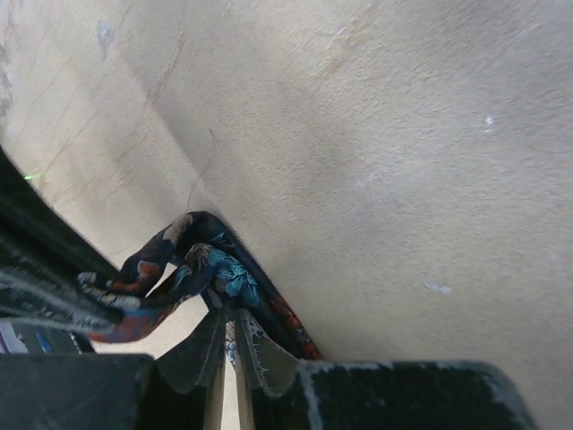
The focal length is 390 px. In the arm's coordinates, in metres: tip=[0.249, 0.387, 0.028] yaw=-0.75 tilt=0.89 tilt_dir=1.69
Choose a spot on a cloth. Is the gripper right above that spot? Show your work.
Cloth: pixel (219, 275)
Where the gripper would land: (256, 301)
Gap right in the picture ~ -0.007 m
Gap up in the picture ~ 0.014 m
Picture right, in the arm's axes = (cos(yaw), sin(yaw)) = (cos(-0.75), sin(-0.75)) = (0.732, -0.682)
Picture up, in the arm's axes = (-sin(yaw), cos(yaw)) = (0.682, 0.732)
Move = gap right * picture right + gap up * picture up = -0.007 * (0.732, -0.682) + 0.014 * (0.682, 0.732) = (0.004, 0.015) m
Target = tip + move = (0.249, 0.387) + (0.004, 0.015) = (0.253, 0.402) m
Length of the move = sqrt(0.004**2 + 0.015**2) = 0.016 m
Lined up (within 0.02 m)? 0.016 < 0.02, so yes
